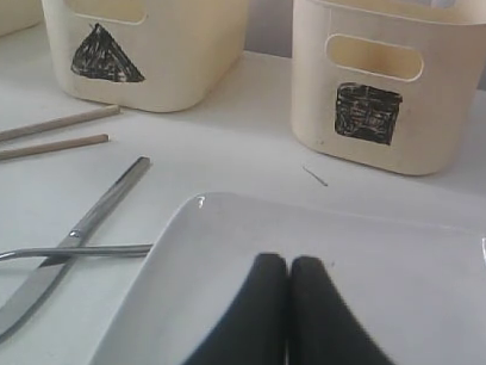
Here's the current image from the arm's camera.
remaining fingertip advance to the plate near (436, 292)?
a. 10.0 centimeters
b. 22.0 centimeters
b
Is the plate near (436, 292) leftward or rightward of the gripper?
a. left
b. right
b
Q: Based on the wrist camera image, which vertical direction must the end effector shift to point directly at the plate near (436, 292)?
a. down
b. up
a
